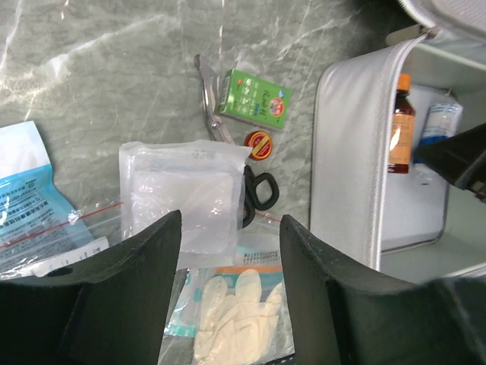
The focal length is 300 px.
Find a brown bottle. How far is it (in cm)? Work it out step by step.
Pixel: (404, 117)
Endpoints: (398, 173), (409, 75)
Size in pixels = sqrt((409 - 398)**2 + (173 - 75)**2) = 99 px
Actual size ~ 9.9 cm
Depth = focal length * actual size / size in pixels = 300 * 9.9 / 99 = 30.0 cm
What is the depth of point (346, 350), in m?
0.062
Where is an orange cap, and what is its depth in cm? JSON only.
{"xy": [404, 81], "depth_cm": 29.2}
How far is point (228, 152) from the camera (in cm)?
23.3
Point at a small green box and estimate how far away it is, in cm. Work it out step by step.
Pixel: (254, 100)
Endpoints: (222, 90), (287, 109)
Size in pixels = sqrt((287 - 222)**2 + (109 - 90)**2) = 68 px
Actual size ~ 5.9 cm
Depth = focal length * actual size / size in pixels = 300 * 5.9 / 68 = 26.0 cm
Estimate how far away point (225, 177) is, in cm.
23.5
